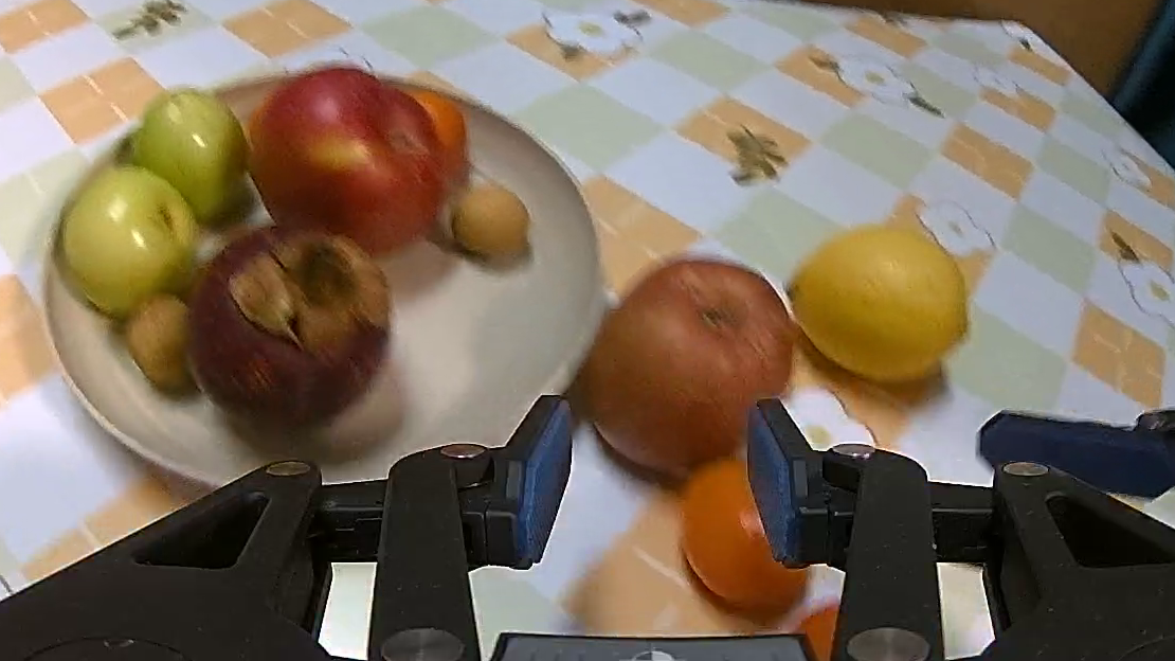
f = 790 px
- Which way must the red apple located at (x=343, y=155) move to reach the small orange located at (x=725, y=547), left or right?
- right
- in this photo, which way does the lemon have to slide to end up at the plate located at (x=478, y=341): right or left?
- left
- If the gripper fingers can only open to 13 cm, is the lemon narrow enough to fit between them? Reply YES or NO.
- YES
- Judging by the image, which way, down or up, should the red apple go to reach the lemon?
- down
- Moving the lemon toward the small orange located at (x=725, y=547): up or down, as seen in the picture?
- down
